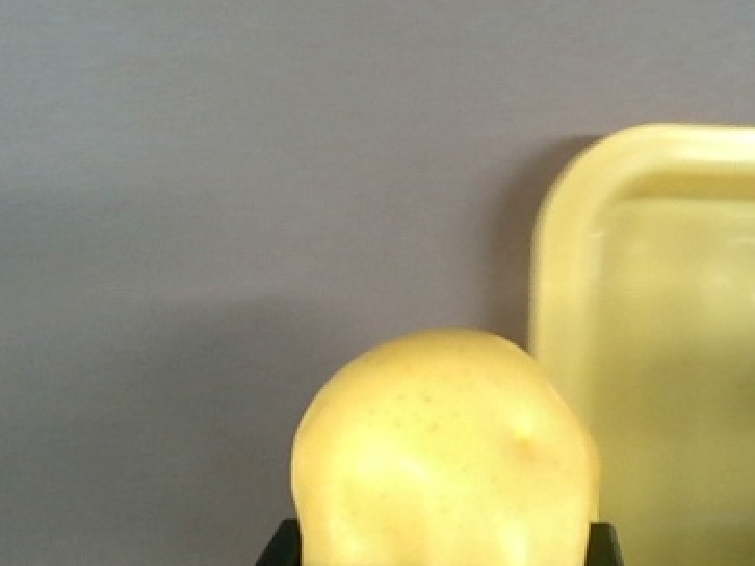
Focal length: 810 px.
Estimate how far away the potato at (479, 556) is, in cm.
13.8
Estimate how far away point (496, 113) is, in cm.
25.6
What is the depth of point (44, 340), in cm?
25.9
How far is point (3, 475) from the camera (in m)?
0.266
